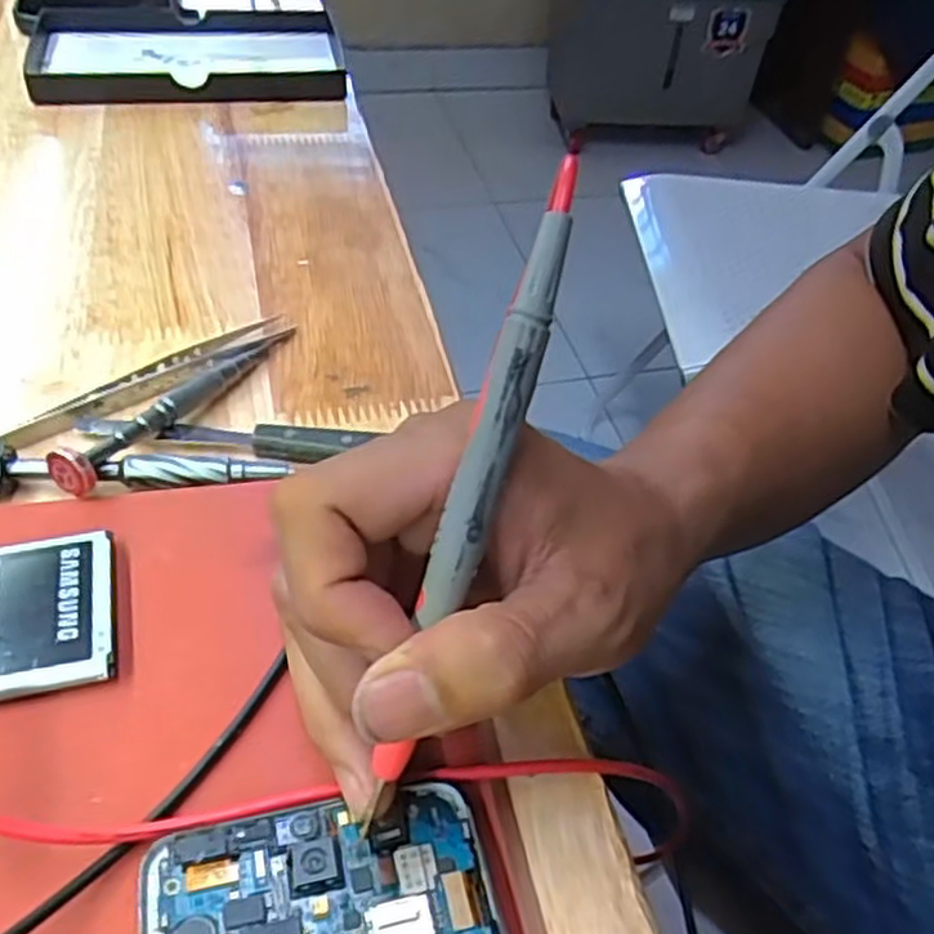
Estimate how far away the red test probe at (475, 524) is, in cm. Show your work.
Endpoints: (577, 151), (369, 826)
Physical size ~ 15.4 cm
Size in pixels = sqrt((577 - 369)**2 + (826 - 151)**2) = 706 px
Focal length ~ 890 px
Distance = focal length * physical size / size in pixels = 890 * 15.4 / 706 = 19.4 cm
